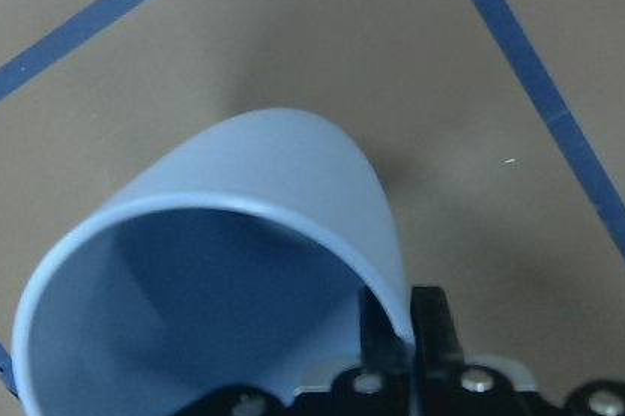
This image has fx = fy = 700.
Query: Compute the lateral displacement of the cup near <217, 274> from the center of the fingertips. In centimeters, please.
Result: 5.6 cm left
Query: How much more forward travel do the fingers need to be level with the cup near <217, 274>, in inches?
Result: 2.3 in
